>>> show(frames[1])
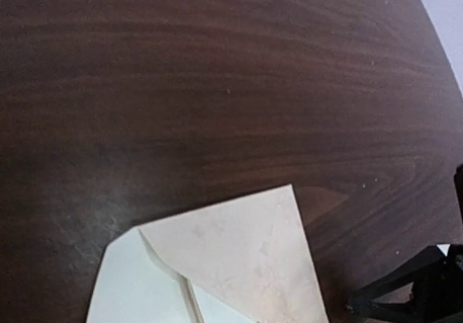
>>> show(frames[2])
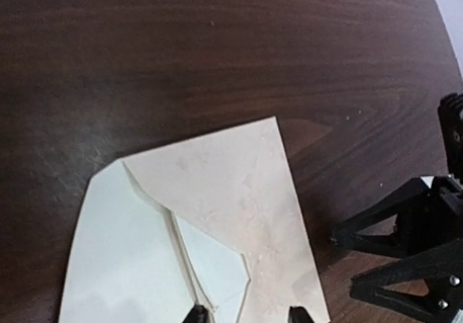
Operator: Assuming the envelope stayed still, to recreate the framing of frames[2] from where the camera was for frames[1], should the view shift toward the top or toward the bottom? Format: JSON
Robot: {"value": "toward the bottom"}
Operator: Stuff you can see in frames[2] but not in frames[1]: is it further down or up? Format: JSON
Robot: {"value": "down"}
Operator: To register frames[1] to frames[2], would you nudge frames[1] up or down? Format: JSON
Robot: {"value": "up"}
